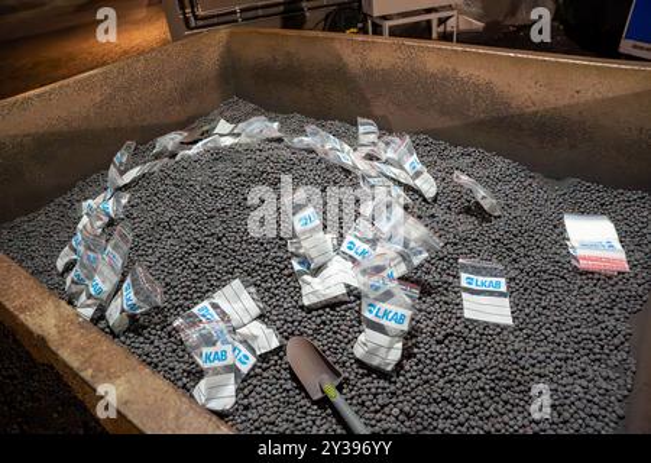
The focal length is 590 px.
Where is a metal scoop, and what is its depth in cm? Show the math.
Pixel: (320, 379)
Endpoints: (291, 339), (363, 433)
Apparent span = √((363 - 291)² + (433 - 339)²) = 118 px
Actual span ≈ 21.1 cm
Depth = focal length × actual span / apparent span = 590 × 21.1 / 118 = 105.5 cm
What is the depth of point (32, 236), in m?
1.475
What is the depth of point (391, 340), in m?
1.066
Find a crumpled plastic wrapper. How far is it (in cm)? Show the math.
Pixel: (133, 298)
Endpoints: (110, 327), (151, 275)
Apparent span = √((151 - 110)² + (327 - 275)²) = 66 px
Actual span ≈ 12.7 cm
Depth = focal length × actual span / apparent span = 590 × 12.7 / 66 = 113.5 cm
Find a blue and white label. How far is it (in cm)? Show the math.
Pixel: (386, 314)
Endpoints: (363, 306), (410, 321)
Apparent span = √((410 - 363)² + (321 - 306)²) = 49 px
Actual span ≈ 8.9 cm
Depth = focal length × actual span / apparent span = 590 × 8.9 / 49 = 107.2 cm
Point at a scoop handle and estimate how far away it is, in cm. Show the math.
Pixel: (345, 410)
Endpoints: (324, 385), (363, 433)
Apparent span = √((363 - 324)² + (433 - 385)²) = 62 px
Actual span ≈ 10.2 cm
Depth = focal length × actual span / apparent span = 590 × 10.2 / 62 = 97.1 cm
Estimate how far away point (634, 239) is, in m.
1.275
